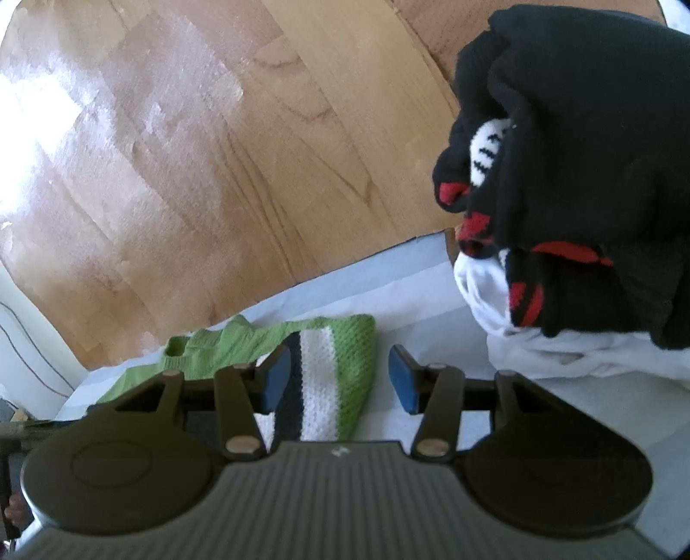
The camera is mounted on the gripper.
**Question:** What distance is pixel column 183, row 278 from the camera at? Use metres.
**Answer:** 0.372 metres.

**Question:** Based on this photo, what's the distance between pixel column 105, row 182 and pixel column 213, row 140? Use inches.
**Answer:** 6.4 inches.

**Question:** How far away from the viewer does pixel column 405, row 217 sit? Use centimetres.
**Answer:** 30.9 centimetres.

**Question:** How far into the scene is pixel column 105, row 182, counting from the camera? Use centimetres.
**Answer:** 30.3 centimetres.

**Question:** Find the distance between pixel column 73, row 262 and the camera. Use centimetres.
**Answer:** 36.7 centimetres.

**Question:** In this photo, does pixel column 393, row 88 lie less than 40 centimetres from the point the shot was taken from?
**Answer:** Yes.

